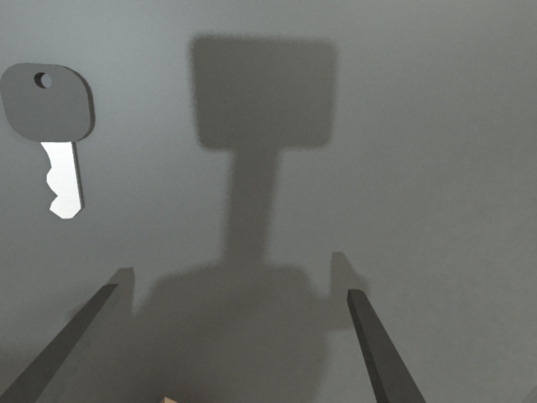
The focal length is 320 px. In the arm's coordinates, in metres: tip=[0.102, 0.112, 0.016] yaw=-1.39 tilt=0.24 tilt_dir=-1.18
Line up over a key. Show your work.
Key: at (51, 122)
Going straight down, the gripper lands at: (226, 258)
Error right in the picture ~ -0.048 m
Error up in the picture ~ 0.049 m
Picture right, in the arm's axes = (cos(yaw), sin(yaw)) = (cos(-1.39), sin(-1.39)) = (0.180, -0.984)
Picture up, in the arm's axes = (-sin(yaw), cos(yaw)) = (0.984, 0.180)
Move = error right * picture right + error up * picture up = -0.048 * (0.180, -0.984) + 0.049 * (0.984, 0.180) = (0.040, 0.056) m
Target = tip + move = (0.102, 0.112) + (0.040, 0.056) = (0.142, 0.168) m
Distance to move = sqrt(0.040**2 + 0.056**2) = 0.069 m
Already lined up (within 0.02 m)? 0.069 >= 0.02, so no
